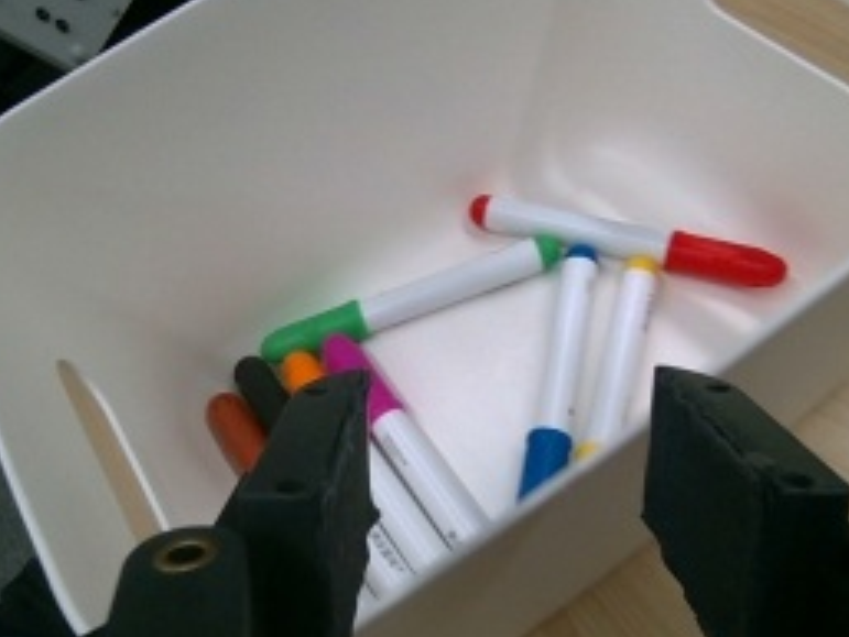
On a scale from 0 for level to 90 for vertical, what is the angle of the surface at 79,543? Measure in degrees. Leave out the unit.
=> 86
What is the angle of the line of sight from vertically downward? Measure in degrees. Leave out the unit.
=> 34
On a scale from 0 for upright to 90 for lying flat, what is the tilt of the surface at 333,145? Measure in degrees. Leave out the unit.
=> 4
